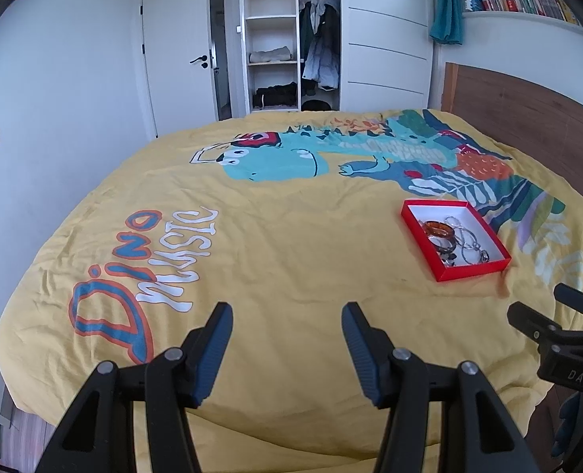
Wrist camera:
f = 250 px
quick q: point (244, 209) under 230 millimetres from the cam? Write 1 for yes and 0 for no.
0

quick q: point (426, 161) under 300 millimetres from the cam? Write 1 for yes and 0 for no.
0

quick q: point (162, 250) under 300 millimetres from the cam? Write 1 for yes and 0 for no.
0

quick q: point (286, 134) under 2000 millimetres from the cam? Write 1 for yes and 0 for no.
1

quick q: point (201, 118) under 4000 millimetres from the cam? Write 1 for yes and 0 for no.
1

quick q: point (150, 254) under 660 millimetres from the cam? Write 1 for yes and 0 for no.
1

